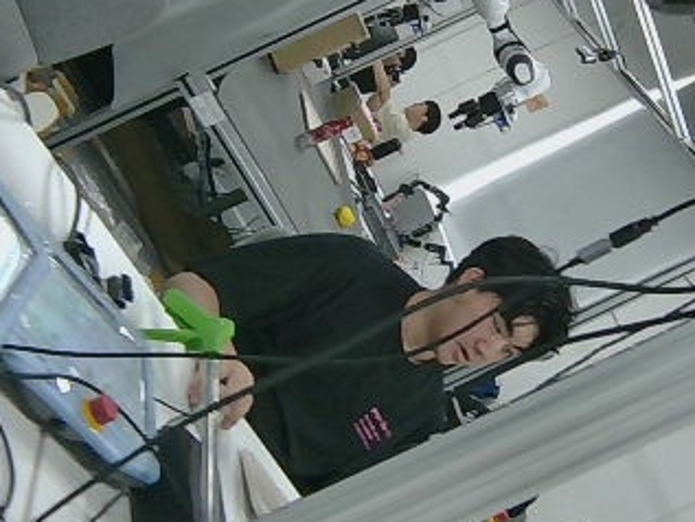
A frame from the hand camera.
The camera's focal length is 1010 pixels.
pixel (x=371, y=422) distance from lens:
190.6 cm
pixel (x=93, y=441) distance from lens:
100.6 cm
pixel (x=49, y=514) distance from lens:
92.0 cm
pixel (x=117, y=323) distance from lens:
119.3 cm
pixel (x=476, y=439) distance from lens:
67.9 cm
pixel (x=1, y=33) distance from lens:
172.8 cm
pixel (x=5, y=121) z distance from camera:
121.5 cm
d(pixel (x=476, y=439), pixel (x=5, y=121)):
77.3 cm
